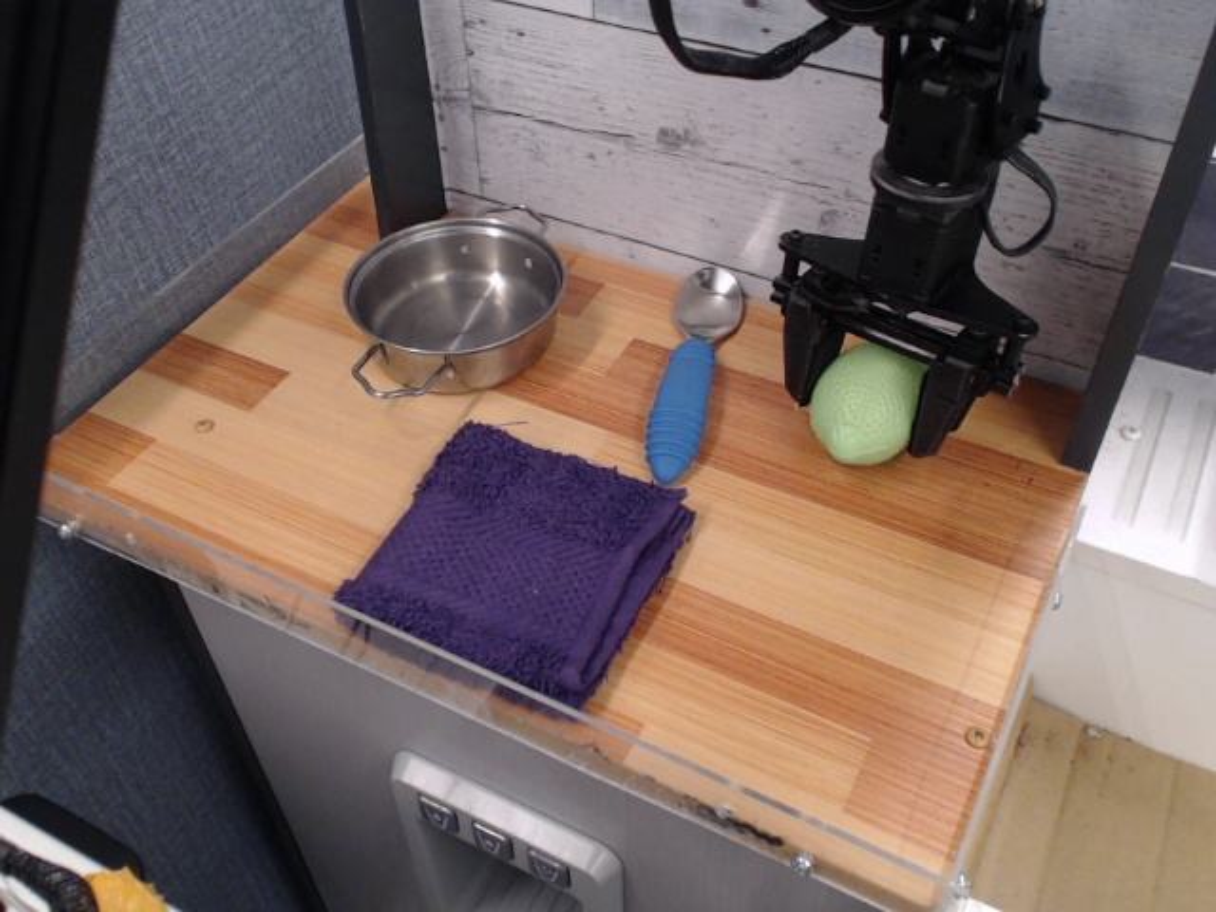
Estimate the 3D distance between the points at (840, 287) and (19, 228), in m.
0.36
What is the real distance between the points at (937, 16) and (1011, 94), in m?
0.06
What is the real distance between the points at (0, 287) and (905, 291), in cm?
33.5
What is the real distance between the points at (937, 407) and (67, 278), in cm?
34.5
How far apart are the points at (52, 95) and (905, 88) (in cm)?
30.4
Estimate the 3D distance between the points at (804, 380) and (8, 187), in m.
0.36
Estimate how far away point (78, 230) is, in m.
0.15
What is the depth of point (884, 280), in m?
0.42
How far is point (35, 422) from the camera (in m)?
0.15
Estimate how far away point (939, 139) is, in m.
0.38
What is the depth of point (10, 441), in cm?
15.4
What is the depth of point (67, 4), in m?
0.13
